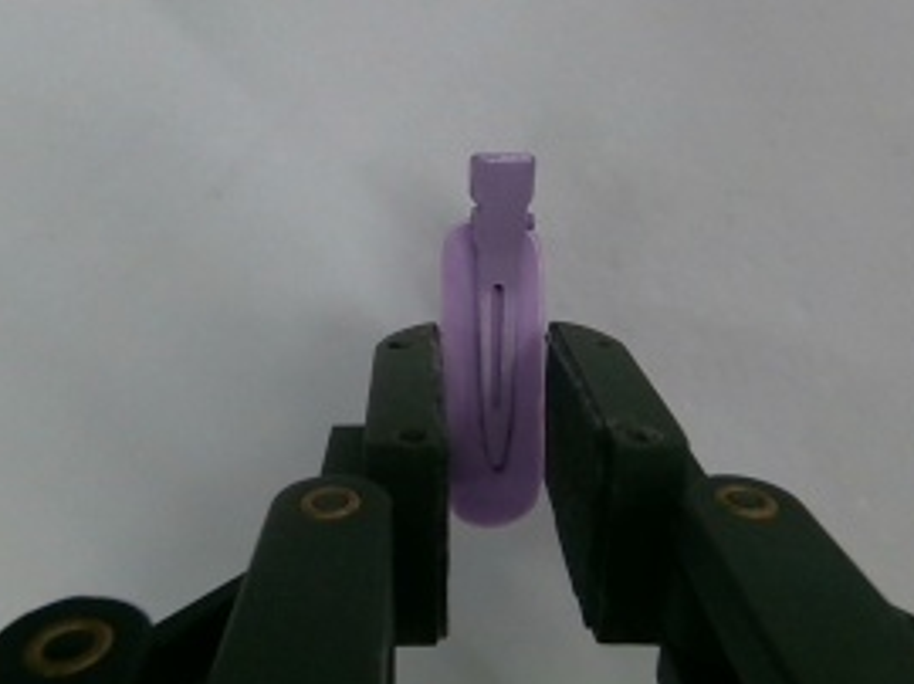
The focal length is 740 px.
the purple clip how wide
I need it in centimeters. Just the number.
1.3
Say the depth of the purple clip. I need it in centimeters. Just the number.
9.4
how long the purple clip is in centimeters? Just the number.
4.7
